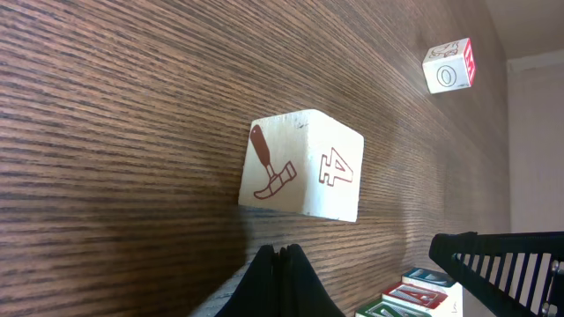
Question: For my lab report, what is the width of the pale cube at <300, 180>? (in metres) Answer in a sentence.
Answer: The real width of the pale cube at <300, 180> is roughly 0.039 m.

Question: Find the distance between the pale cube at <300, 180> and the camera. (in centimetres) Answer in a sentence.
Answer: Seen from the camera, the pale cube at <300, 180> lies at a depth of 8.1 cm.

